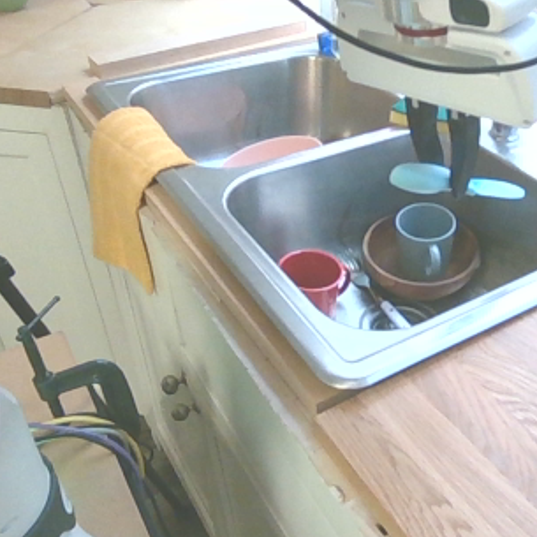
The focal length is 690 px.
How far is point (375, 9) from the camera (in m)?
0.552
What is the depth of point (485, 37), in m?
0.481
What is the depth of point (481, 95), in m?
0.525
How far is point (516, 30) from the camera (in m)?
0.474
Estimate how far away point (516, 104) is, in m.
0.506
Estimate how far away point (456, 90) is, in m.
0.540
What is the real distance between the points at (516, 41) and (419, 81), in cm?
11.0
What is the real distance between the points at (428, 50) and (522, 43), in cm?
9.1
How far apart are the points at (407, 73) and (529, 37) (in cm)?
12.0
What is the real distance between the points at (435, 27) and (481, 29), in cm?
4.3
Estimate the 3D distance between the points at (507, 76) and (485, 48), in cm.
2.6
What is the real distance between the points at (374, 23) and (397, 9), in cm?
6.6
